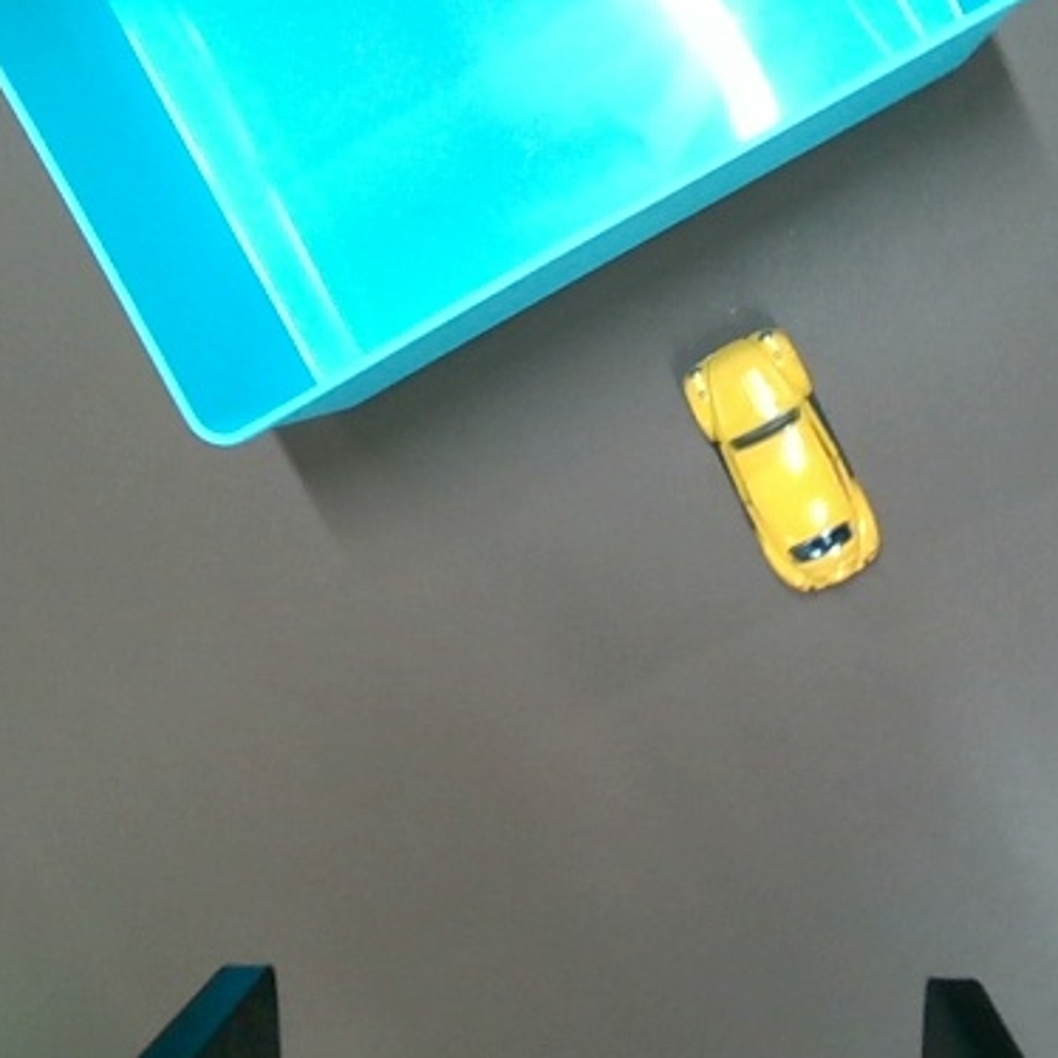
Question: Horizontal direction for moving the car to the bin seen at [493, 134]? (left/right)
[A] right
[B] left
Answer: [B] left

Question: width of the car less than 2 cm?
[A] Yes
[B] No
Answer: [B] No

Question: Against the bin seen at [493, 134], is the car down or up in the picture?
[A] up
[B] down
Answer: [B] down

